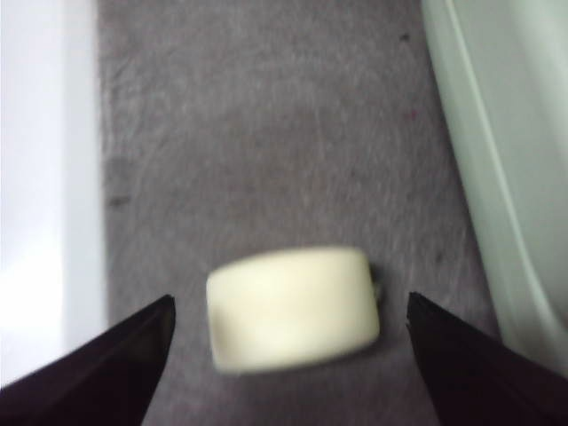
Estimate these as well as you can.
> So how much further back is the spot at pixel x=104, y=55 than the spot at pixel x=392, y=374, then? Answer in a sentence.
Depth-wise, the spot at pixel x=104, y=55 exceeds the spot at pixel x=392, y=374 by 40 millimetres.
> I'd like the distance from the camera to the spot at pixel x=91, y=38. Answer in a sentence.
The depth of the spot at pixel x=91, y=38 is 206 millimetres.
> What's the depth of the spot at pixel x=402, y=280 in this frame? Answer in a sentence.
Measured from the camera, the spot at pixel x=402, y=280 is 173 millimetres away.
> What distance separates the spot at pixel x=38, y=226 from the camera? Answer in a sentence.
As far as I can tell, the spot at pixel x=38, y=226 is 179 millimetres from the camera.
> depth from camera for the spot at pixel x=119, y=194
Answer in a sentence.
Along the camera's viewing axis, the spot at pixel x=119, y=194 is 183 millimetres out.
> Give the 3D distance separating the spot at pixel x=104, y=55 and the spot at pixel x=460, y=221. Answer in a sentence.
Between the spot at pixel x=104, y=55 and the spot at pixel x=460, y=221, the distance is 191 millimetres.
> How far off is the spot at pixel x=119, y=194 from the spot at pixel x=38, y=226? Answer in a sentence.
The distance separating the spot at pixel x=38, y=226 and the spot at pixel x=119, y=194 is roughly 37 millimetres.
